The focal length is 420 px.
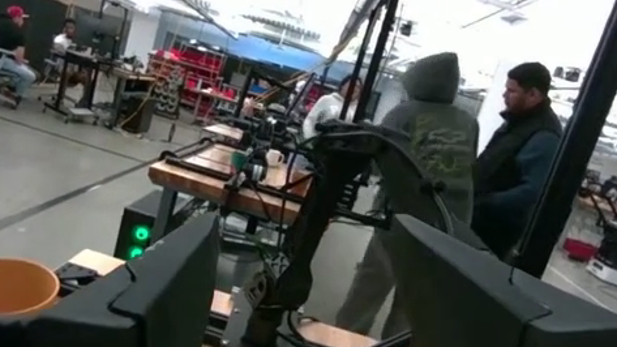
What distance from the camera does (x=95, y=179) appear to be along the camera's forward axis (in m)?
3.852

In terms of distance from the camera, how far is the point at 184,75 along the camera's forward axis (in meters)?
5.481

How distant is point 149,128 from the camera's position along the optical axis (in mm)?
5671

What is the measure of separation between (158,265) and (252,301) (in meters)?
0.678

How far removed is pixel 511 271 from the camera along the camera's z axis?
2.96 inches

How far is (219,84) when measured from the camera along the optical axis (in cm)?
549.6

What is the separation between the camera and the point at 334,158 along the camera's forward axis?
2.082 ft

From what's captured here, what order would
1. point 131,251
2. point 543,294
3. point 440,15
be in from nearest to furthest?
point 543,294 < point 131,251 < point 440,15

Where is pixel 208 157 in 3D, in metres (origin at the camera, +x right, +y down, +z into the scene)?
(-0.554, -0.090, 2.279)

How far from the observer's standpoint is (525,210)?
200.4 centimetres

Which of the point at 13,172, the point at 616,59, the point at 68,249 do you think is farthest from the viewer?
the point at 13,172

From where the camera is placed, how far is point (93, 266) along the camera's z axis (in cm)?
80.4

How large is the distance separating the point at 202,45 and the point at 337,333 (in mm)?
5220

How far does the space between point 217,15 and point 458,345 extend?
18.880 feet

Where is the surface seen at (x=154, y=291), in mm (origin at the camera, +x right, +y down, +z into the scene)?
(-24, 19, 65)

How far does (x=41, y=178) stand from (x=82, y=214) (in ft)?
2.587

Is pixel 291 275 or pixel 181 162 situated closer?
pixel 291 275

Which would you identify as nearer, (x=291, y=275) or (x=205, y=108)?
(x=291, y=275)

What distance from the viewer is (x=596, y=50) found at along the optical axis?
63.0 centimetres

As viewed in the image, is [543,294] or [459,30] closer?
[543,294]

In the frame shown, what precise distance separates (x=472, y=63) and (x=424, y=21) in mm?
742

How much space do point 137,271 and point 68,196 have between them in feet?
12.432

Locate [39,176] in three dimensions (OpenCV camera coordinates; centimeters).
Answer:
(-237.2, 3.1, 351.7)
